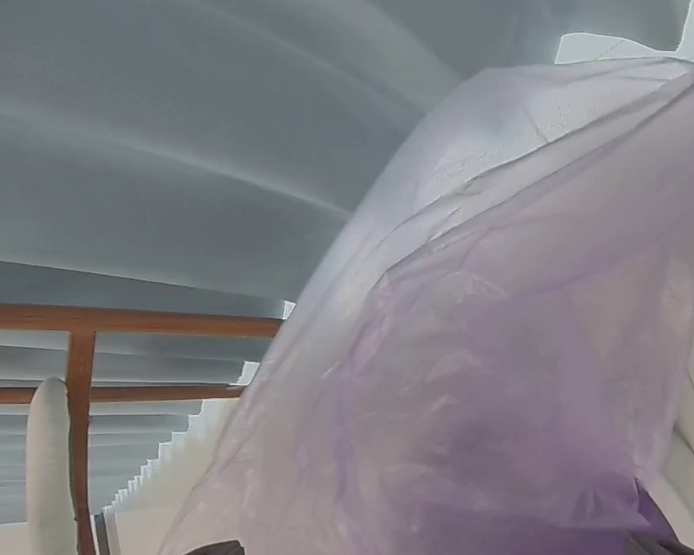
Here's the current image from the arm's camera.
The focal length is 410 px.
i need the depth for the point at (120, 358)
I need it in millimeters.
I'd estimate 670 mm.
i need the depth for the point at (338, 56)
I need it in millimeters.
I'd estimate 370 mm.
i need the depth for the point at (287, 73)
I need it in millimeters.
I'd estimate 382 mm.
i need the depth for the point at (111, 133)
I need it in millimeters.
I'd estimate 313 mm.
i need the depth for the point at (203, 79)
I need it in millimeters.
I'd estimate 343 mm.
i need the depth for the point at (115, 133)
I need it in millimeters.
I'd estimate 315 mm.
